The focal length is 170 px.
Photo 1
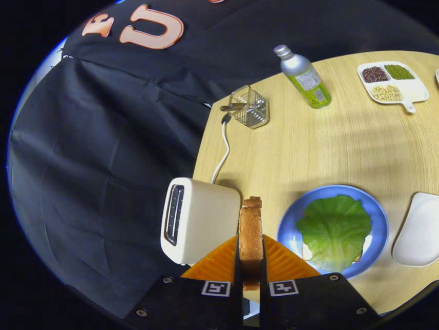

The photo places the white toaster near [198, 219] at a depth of 32.0 centimeters.
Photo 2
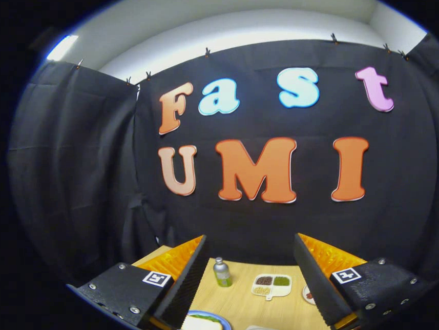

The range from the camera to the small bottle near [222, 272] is 48.8 centimeters.
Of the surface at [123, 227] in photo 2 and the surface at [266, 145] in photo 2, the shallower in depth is the surface at [266, 145] in photo 2.
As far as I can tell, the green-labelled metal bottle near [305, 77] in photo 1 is 23.1 centimeters from the camera.
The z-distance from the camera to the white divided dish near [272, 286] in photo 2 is 45.2 centimeters.
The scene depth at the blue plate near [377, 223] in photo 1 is 14.2 centimeters.
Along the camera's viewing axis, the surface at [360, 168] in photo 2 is 48.3 centimeters out.
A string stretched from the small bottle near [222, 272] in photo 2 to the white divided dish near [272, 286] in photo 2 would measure 20.4 centimeters.
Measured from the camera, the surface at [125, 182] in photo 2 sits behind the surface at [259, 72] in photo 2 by 34.8 centimeters.
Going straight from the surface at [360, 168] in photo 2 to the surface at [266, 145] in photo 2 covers 40.8 centimeters.
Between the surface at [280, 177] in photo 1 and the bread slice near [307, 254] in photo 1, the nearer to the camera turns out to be the bread slice near [307, 254] in photo 1.
